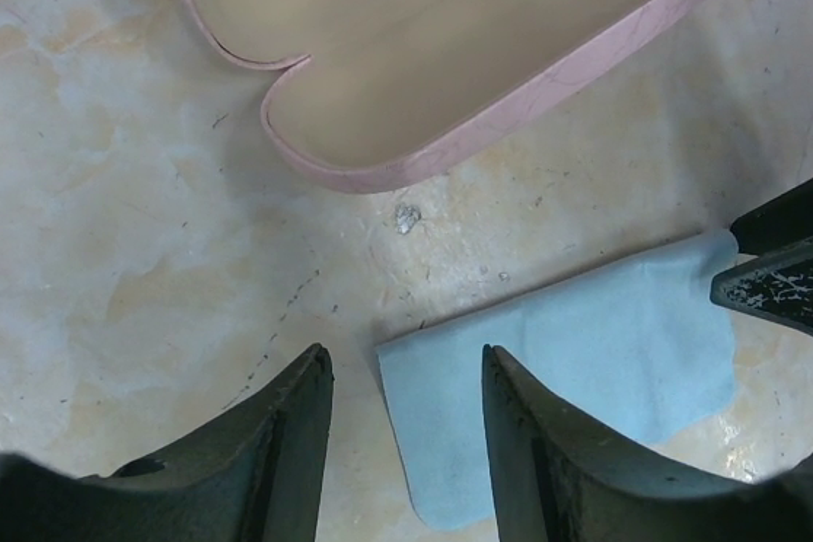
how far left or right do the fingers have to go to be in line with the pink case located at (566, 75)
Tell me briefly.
Approximately 0.038 metres to the right.
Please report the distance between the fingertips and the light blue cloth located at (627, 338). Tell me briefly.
Around 0.097 metres, I'd say.
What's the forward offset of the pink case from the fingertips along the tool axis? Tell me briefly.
0.046 metres.
